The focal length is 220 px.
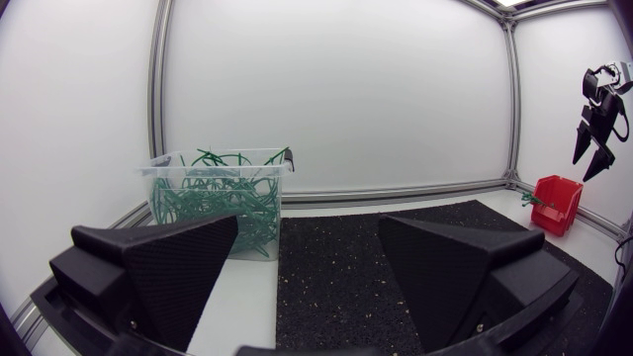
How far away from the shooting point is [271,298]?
27.1 centimetres

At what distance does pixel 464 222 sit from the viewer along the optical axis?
439mm

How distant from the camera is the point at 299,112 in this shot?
604 millimetres

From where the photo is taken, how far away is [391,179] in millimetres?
665

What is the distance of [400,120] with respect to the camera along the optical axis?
2.072 ft

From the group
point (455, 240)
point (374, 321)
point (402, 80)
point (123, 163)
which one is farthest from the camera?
point (402, 80)

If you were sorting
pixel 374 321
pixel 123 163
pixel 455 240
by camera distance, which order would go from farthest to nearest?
pixel 123 163
pixel 374 321
pixel 455 240

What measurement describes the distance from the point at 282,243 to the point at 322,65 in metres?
0.47

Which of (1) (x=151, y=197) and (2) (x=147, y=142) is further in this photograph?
(2) (x=147, y=142)

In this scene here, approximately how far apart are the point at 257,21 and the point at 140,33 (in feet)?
1.11

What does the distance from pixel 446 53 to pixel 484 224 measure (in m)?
0.56

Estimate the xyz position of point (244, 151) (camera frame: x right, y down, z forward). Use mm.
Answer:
(-138, -21, 481)

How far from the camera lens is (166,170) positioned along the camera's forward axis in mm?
303

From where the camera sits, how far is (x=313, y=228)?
463 millimetres

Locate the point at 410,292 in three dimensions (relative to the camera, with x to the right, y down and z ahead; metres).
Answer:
(0.041, 0.052, 0.071)

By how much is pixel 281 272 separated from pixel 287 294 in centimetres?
5.0

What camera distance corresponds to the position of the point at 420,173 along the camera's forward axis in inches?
26.43

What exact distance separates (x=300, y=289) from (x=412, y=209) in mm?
398

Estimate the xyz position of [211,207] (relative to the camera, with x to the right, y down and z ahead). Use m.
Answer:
(-0.152, 0.073, 0.328)

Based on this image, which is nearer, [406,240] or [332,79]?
[406,240]

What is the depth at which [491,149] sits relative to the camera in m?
0.69

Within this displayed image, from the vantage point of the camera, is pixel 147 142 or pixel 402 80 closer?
pixel 147 142

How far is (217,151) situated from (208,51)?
31.2cm
